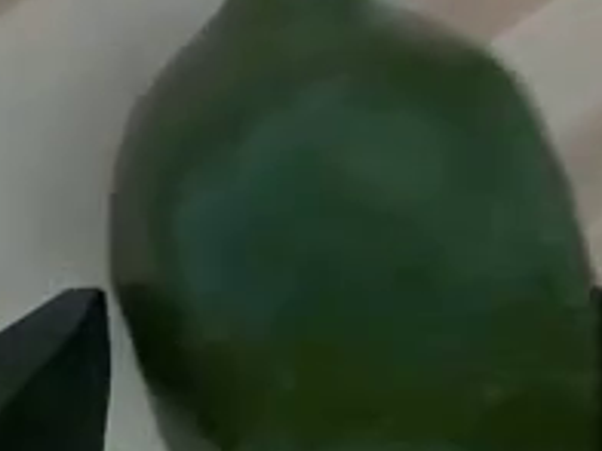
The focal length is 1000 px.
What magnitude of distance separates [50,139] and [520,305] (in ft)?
0.197

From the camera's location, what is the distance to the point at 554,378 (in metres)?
0.096

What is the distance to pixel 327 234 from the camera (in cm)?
9.4

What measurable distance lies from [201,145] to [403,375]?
0.097 ft

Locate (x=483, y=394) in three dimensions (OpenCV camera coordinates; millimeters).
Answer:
(17, 15, 94)

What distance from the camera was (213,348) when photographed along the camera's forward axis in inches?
3.76

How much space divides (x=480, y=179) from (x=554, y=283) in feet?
0.040

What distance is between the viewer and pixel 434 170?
0.096m

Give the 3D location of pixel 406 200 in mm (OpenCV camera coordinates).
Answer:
(10, -2, 95)

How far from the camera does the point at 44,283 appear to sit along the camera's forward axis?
12.6 cm

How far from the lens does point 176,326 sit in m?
0.098

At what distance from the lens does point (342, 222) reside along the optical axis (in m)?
0.095

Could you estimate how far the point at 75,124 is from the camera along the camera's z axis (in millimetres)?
121

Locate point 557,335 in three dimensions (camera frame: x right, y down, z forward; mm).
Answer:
(24, 10, 97)

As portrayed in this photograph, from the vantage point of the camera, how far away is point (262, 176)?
0.313 feet
